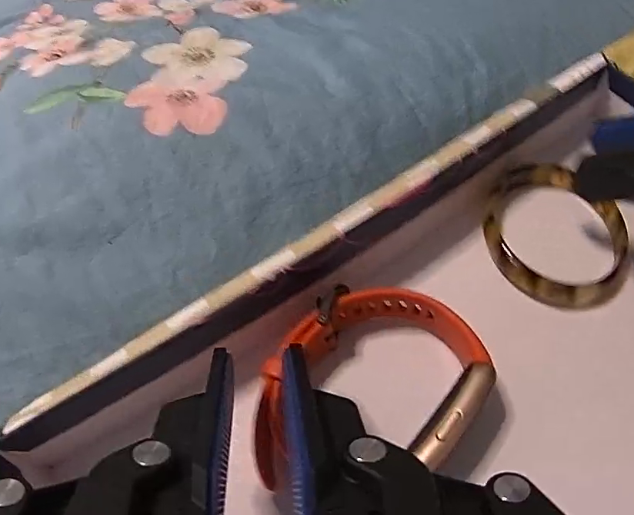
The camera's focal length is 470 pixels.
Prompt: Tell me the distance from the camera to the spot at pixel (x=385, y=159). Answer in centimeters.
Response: 32.9

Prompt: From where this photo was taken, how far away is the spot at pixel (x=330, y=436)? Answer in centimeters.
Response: 8.5

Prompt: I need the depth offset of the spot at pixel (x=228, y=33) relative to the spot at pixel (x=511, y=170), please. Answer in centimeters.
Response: 23.6

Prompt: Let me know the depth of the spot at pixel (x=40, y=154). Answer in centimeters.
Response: 30.1

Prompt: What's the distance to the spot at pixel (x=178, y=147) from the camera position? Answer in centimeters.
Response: 30.6

